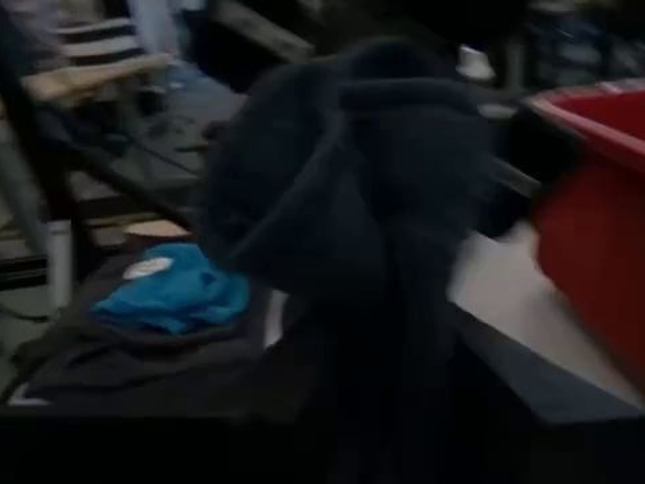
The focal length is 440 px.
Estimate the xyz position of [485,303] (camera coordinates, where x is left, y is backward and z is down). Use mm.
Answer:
(-211, -555, 79)

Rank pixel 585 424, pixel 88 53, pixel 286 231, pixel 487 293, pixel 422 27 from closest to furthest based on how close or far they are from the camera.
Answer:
pixel 585 424, pixel 286 231, pixel 422 27, pixel 487 293, pixel 88 53

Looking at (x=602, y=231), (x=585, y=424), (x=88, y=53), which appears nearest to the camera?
(x=585, y=424)

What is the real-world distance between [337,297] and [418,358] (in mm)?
19

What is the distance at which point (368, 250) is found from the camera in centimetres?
8.2

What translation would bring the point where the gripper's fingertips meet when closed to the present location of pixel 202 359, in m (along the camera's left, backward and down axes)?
(0.140, -0.351, 0.104)

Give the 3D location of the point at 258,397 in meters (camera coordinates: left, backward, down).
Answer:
(0.009, -0.061, 0.022)

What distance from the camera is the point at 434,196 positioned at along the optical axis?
8.5cm

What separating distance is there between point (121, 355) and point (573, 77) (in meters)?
4.149

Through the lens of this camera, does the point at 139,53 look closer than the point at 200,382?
No

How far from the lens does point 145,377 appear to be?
44.6 cm

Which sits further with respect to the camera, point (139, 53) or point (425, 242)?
point (139, 53)

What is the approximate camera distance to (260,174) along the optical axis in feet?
0.288

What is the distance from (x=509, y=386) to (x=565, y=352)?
48.0cm

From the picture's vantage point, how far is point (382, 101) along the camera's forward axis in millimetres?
87

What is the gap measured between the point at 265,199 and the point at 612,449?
6.7cm

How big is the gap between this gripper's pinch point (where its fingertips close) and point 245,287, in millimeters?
466

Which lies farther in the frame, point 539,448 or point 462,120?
point 462,120

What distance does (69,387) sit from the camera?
43.6 centimetres

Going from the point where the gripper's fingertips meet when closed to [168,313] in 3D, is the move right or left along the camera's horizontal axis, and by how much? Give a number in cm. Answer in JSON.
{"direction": "left", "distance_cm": 18.7}

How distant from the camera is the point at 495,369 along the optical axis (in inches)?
2.74

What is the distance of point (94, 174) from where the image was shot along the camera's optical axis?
0.640m

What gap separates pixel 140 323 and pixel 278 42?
38.7 centimetres

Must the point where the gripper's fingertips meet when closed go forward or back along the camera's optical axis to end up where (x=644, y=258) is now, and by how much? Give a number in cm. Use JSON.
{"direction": "forward", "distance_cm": 24.1}

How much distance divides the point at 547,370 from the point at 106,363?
47.5 cm

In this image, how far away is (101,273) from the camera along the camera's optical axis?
0.605 m

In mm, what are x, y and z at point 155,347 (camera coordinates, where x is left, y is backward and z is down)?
(178, -470, 112)
